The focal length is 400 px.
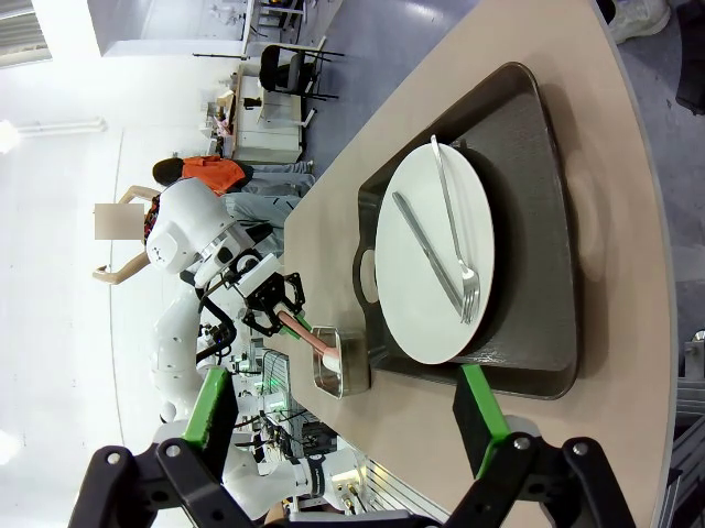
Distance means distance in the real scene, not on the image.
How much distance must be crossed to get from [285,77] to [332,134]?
2.499ft

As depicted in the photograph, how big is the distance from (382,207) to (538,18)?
335 millimetres

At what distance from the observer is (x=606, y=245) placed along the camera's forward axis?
0.849 feet

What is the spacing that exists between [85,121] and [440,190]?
5.25 metres

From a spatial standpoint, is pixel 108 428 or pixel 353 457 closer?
pixel 353 457

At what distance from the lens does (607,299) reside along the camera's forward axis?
0.26 meters

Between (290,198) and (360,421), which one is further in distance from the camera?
(290,198)

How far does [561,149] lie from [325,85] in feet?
12.35

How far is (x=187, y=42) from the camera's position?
390.1 centimetres

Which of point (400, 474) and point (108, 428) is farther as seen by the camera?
point (108, 428)

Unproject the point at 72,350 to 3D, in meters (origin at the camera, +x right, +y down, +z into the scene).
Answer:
(-3.356, 0.956, 3.864)

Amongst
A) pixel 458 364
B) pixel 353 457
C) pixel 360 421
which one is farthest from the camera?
pixel 353 457

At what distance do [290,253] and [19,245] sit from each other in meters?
4.58

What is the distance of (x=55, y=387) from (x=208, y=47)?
4.48 metres

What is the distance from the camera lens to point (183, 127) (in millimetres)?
4615

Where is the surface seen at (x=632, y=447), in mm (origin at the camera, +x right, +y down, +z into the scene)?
(205, 130, 222)

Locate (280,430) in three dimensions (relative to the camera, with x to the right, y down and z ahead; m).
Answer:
(-0.427, 0.933, 2.169)

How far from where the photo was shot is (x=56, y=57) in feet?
10.63

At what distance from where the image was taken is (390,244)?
21.91 inches

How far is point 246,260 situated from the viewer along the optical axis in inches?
24.83

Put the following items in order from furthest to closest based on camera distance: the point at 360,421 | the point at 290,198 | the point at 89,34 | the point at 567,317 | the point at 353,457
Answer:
the point at 89,34
the point at 290,198
the point at 353,457
the point at 360,421
the point at 567,317

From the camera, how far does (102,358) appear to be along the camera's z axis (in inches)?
158.17

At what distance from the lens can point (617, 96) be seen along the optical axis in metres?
0.23
